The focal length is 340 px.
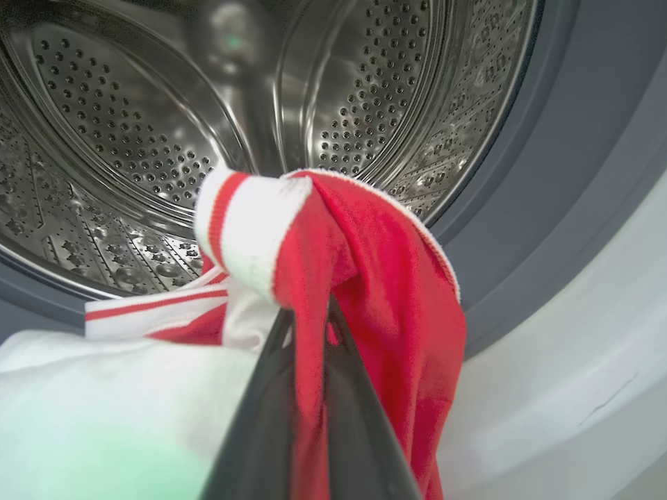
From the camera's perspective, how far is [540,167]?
139mm

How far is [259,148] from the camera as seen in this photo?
0.425 meters

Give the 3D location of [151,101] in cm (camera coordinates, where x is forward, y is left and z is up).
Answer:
(39.1, 21.3, 17.4)

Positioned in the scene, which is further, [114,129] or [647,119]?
[114,129]

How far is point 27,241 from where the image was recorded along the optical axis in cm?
28.5

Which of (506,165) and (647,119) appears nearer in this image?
(647,119)

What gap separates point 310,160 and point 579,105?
1.174ft

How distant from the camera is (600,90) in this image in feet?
0.384

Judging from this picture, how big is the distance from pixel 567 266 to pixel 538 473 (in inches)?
4.99

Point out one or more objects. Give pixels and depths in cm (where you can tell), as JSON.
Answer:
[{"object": "grey gasket", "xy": [536, 173], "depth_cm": 14.0}, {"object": "steel drum", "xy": [118, 138], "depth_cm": 40.3}, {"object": "clothes", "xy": [376, 277]}]

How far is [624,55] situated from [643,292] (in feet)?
0.320

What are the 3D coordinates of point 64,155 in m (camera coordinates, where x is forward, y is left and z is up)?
(0.381, 0.314, 0.112)

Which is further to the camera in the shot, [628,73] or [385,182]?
[385,182]

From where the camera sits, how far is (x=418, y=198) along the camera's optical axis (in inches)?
15.58

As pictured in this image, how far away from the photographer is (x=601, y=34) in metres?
0.117

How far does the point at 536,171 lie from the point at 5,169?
1.416 ft

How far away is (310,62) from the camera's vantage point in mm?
399

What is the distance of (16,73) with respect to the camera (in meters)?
0.339
